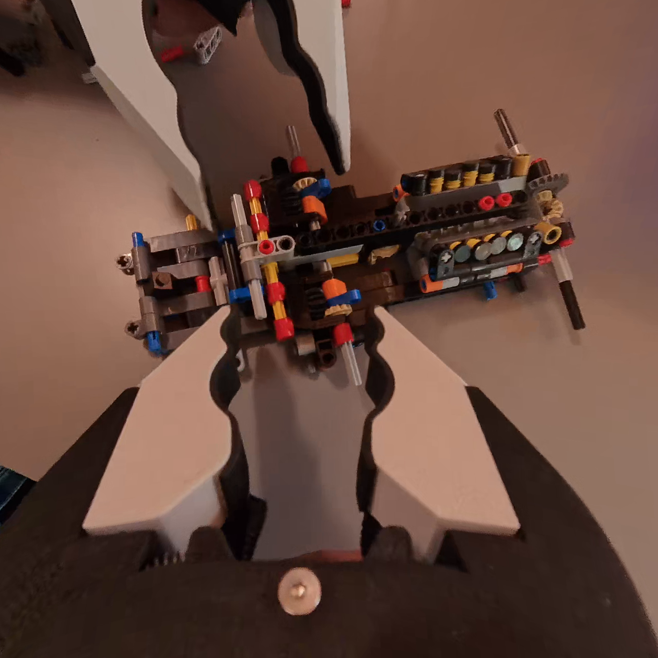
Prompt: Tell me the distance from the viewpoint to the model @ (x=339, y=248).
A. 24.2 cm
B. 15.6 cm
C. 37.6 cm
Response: B.

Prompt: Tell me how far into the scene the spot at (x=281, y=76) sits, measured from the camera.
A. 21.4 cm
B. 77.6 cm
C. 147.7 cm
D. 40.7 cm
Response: A.

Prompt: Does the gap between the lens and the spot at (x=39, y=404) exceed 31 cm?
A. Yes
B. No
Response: B.

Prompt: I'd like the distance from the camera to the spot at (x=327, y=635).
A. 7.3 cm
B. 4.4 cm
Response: B.

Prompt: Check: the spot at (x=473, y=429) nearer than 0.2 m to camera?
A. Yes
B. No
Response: A.

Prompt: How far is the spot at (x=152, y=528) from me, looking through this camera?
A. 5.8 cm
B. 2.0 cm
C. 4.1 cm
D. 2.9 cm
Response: A.

